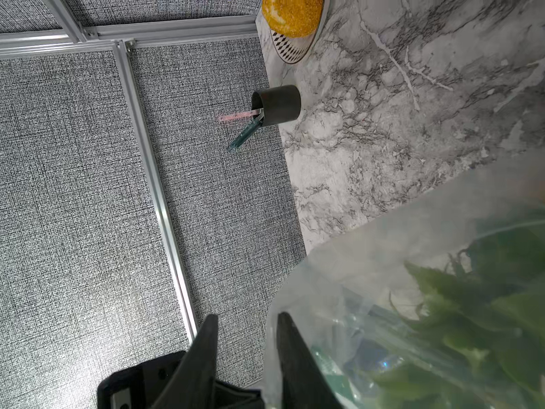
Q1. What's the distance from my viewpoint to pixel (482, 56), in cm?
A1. 25.1 centimetres

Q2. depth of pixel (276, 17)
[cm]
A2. 42.1 centimetres

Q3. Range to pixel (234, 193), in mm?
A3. 716 millimetres

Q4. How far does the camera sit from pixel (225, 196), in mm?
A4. 705 millimetres

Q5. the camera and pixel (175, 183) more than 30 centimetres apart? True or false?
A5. true

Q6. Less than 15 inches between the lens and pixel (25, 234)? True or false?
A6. false

